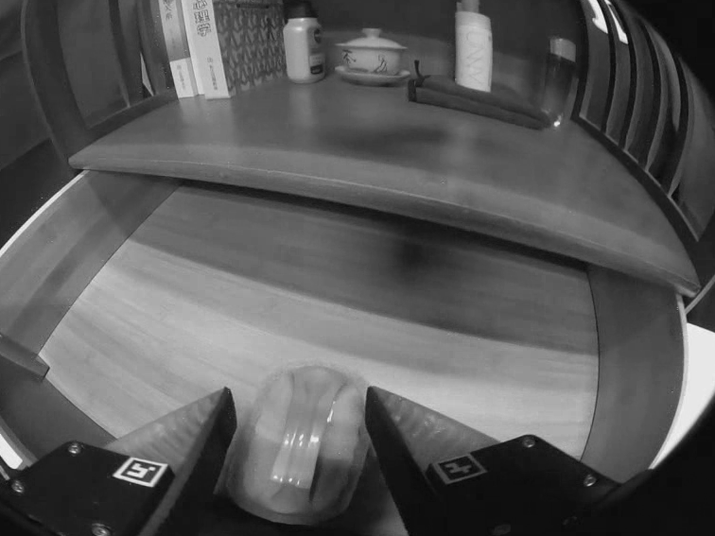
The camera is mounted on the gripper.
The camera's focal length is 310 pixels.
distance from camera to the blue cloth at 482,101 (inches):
9.2
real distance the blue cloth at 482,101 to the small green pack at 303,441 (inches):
12.8
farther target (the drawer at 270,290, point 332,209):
point 332,209
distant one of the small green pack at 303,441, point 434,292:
point 434,292
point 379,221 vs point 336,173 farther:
point 379,221
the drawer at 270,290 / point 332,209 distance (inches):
4.4
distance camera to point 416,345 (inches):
7.7
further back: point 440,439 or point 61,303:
point 61,303
